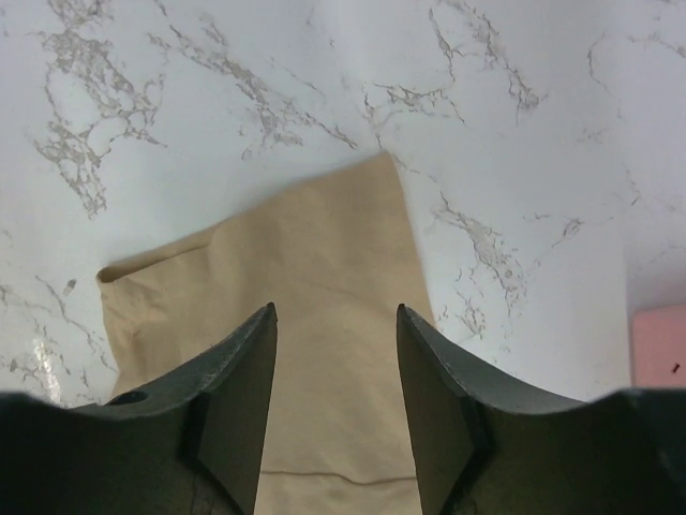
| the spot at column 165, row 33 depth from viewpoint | 21.3cm |
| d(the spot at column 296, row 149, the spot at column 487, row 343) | 15.2cm |
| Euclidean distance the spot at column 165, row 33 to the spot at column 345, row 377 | 20.7cm |
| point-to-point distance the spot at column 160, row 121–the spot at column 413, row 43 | 13.8cm |
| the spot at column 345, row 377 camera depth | 24.0cm |
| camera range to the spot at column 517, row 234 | 23.1cm |
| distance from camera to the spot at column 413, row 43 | 21.6cm |
